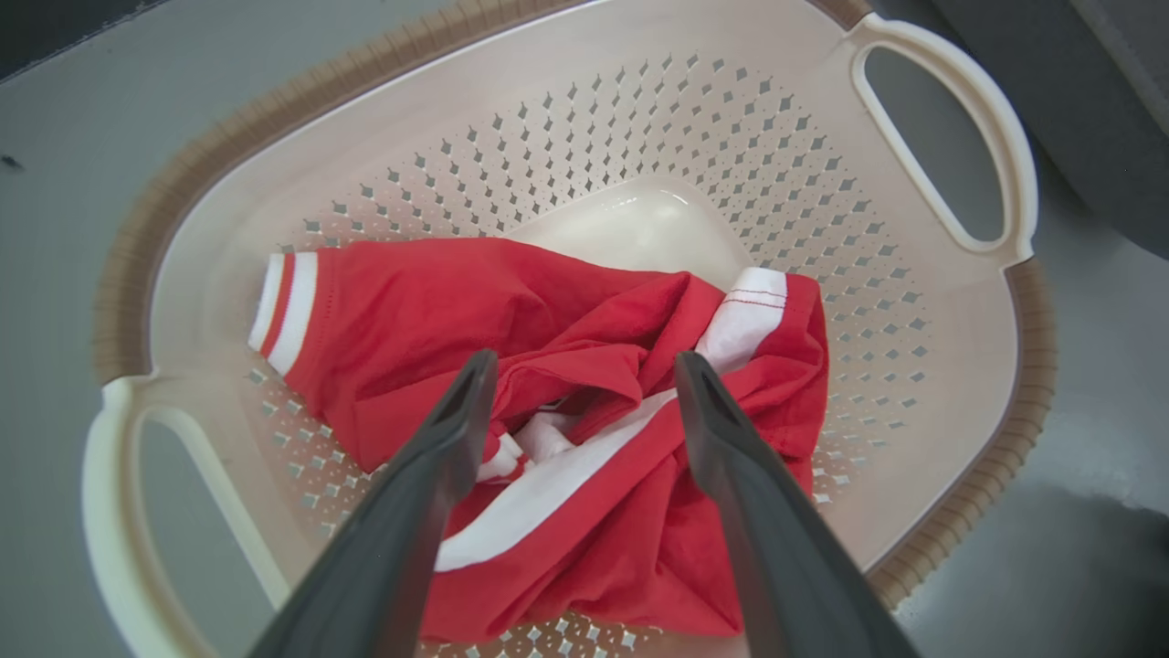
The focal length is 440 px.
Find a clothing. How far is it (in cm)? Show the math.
Position in the image: (410, 311)
Edges: (536, 246), (543, 620)
Apparent span = √((543 − 536)² + (620 − 246)²) = 374 px
True span ≈ 16.4 cm
Depth = focal length × true span / apparent span = 440 × 16.4 / 374 = 19.3 cm
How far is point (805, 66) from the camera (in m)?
0.194
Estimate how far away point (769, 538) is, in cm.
6.6
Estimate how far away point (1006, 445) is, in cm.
14.4
